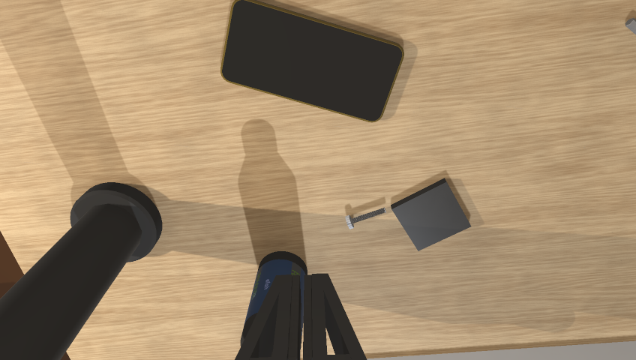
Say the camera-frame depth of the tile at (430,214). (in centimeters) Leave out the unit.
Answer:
43.9
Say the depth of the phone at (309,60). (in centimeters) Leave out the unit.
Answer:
37.5
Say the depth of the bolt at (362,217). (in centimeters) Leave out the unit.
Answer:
44.4
